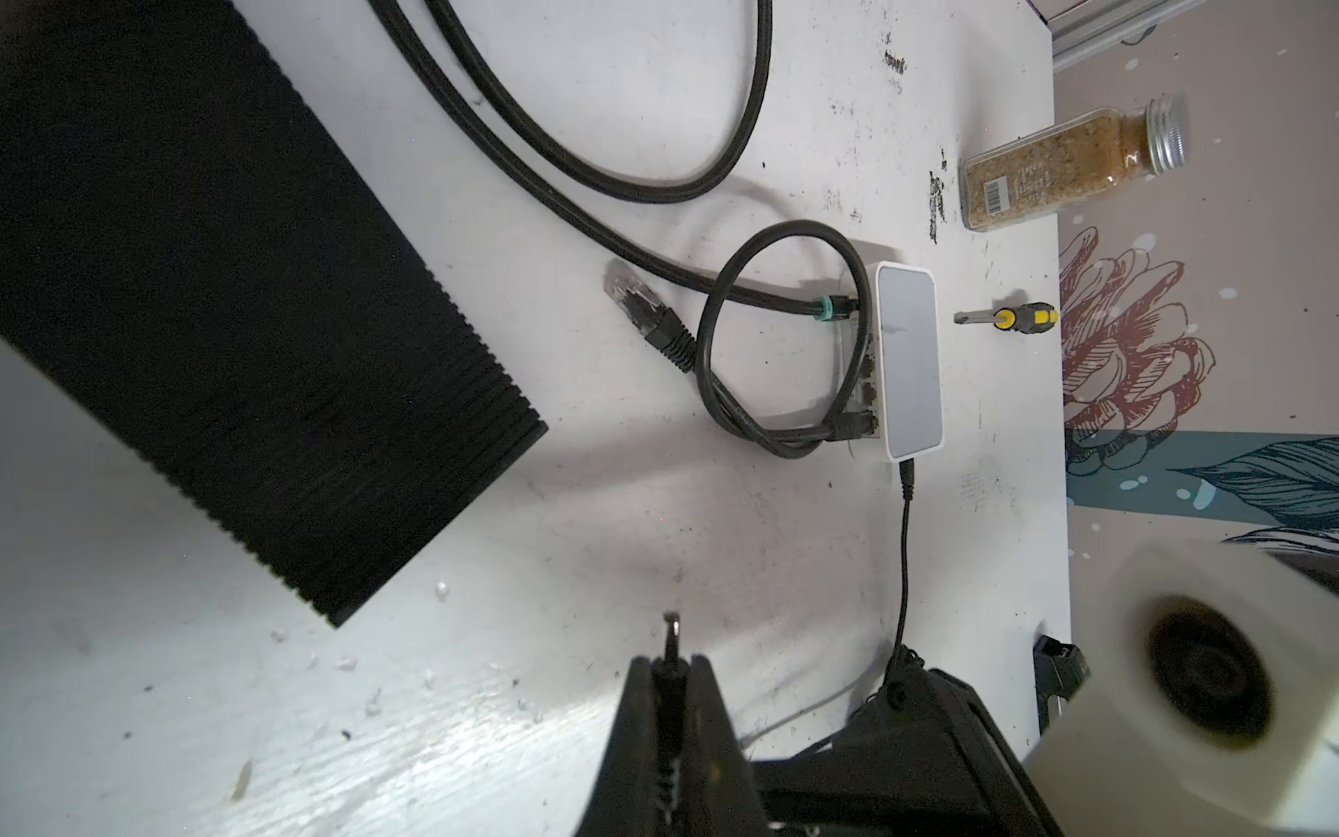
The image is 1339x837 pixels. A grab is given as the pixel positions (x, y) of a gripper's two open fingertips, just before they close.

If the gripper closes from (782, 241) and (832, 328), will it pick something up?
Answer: No

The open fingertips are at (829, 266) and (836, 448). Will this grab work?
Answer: Yes

